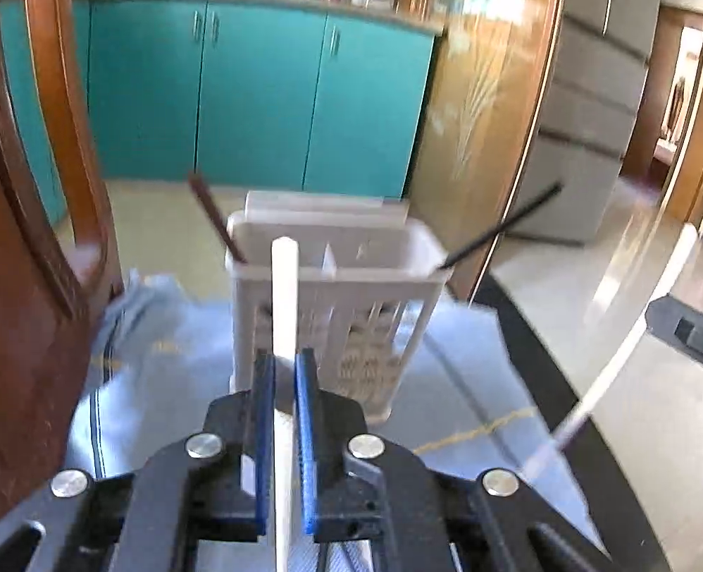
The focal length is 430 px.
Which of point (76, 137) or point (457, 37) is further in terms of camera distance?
point (457, 37)

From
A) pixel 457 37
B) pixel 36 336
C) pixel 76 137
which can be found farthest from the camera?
pixel 457 37

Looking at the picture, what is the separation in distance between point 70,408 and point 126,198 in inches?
56.98

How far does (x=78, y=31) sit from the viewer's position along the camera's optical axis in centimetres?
102.8

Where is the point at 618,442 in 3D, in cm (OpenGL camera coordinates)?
(82.5, -47.6, -107.2)

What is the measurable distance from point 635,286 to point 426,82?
141.1cm

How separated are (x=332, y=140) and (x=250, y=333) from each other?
4.768ft

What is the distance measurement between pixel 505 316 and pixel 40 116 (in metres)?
1.524

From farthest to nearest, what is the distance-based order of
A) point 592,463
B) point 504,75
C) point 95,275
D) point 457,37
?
point 457,37, point 504,75, point 592,463, point 95,275

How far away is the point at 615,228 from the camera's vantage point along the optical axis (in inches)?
97.61

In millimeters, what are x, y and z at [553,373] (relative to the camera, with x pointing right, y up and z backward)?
(600, -260, -1165)

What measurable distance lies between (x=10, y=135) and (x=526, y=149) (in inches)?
44.86

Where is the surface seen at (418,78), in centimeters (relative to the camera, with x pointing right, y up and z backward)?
(28.2, 78.5, -152.7)

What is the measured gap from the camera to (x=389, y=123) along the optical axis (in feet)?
5.282

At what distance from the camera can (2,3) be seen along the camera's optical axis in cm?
55.4

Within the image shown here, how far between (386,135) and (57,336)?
157.5 centimetres

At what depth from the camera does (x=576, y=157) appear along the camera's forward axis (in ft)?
5.533

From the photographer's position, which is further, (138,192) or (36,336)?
(138,192)

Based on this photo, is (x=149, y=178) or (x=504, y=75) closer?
(x=504, y=75)

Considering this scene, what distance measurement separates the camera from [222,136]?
150.1cm

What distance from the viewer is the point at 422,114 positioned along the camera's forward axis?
1665 mm

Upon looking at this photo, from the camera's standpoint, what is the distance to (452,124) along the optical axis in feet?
4.692

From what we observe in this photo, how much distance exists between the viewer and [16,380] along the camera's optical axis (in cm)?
17.8
